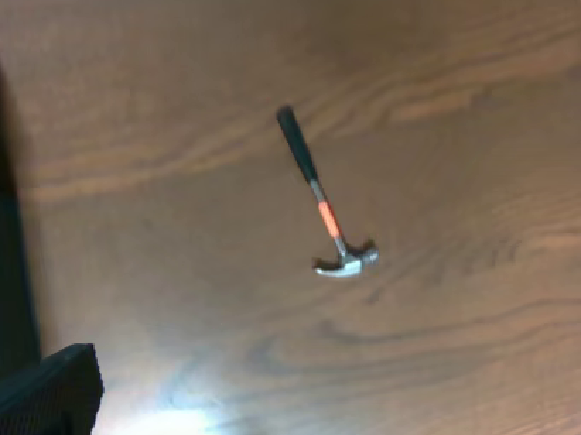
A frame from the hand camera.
the spot at pixel (81, 23) z-depth - 47.9 centimeters.
distance camera to the spot at pixel (438, 122) - 49.6 centimeters.
camera-to-spot at pixel (262, 174) distance - 47.6 centimeters.
distance from camera to the spot at pixel (36, 191) - 45.9 centimeters.
the spot at pixel (523, 120) observed depth - 50.4 centimeters.
